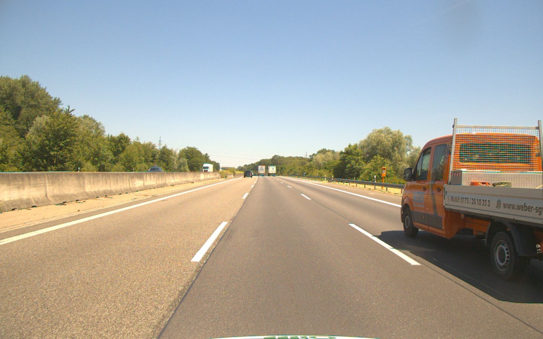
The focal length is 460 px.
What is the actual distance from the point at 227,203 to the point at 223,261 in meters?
12.8

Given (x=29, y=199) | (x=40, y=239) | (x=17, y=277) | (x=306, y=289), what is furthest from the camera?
(x=29, y=199)

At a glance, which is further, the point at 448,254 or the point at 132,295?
the point at 448,254

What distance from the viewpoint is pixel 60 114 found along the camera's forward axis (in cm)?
6586

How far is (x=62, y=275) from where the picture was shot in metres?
6.37

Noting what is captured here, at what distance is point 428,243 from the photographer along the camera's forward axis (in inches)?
391

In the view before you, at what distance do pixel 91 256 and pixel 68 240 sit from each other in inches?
78.5

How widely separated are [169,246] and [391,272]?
425cm

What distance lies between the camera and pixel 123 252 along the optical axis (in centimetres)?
813

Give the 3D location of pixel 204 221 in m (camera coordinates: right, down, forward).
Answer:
(-2.07, 1.52, 13.33)

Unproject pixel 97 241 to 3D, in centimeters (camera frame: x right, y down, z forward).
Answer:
(-365, 146, 935)

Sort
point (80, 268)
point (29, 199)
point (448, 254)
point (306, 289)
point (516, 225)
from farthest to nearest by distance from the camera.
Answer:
point (29, 199) → point (448, 254) → point (516, 225) → point (80, 268) → point (306, 289)

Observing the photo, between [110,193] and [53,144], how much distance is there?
46.9 m

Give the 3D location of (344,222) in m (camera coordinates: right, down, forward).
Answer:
(2.07, 1.60, 13.78)

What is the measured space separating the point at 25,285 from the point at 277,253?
4132mm

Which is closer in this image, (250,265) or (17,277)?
(17,277)

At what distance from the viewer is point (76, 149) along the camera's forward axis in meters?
67.8

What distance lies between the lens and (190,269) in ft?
22.9

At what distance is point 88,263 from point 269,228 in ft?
17.3

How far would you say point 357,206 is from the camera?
19.6m

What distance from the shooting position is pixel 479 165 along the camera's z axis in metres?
7.73

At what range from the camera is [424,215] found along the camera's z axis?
10253 millimetres

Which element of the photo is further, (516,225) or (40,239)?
(40,239)
